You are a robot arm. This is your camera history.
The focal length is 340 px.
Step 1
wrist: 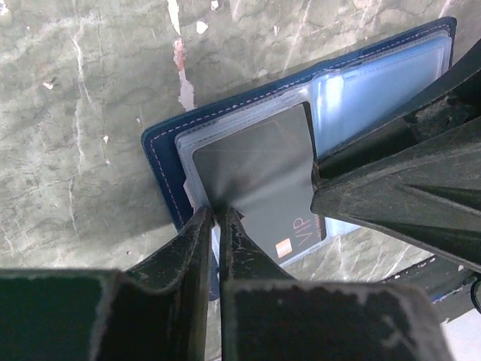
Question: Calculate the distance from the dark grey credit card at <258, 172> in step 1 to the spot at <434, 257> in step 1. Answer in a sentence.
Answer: The distance from the dark grey credit card at <258, 172> in step 1 to the spot at <434, 257> in step 1 is 8.6 inches.

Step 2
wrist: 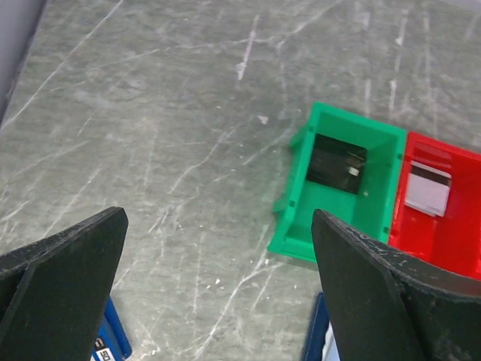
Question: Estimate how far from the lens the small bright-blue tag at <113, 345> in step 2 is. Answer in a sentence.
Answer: The estimated depth of the small bright-blue tag at <113, 345> in step 2 from the camera is 14.4 inches.

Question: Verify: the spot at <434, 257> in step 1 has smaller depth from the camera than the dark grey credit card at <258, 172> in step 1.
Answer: no

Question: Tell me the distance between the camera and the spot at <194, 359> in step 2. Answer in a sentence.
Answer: Relative to the camera, the spot at <194, 359> in step 2 sits at a depth of 16.1 inches.

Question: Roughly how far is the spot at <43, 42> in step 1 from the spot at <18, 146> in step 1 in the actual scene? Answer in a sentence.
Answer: The actual distance between the spot at <43, 42> in step 1 and the spot at <18, 146> in step 1 is close to 1.4 inches.

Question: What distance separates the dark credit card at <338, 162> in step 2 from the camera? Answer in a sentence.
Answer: Along the camera's viewing axis, the dark credit card at <338, 162> in step 2 is 18.2 inches out.

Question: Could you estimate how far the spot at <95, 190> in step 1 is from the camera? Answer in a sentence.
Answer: The distance from the camera to the spot at <95, 190> in step 1 is 5.1 inches.

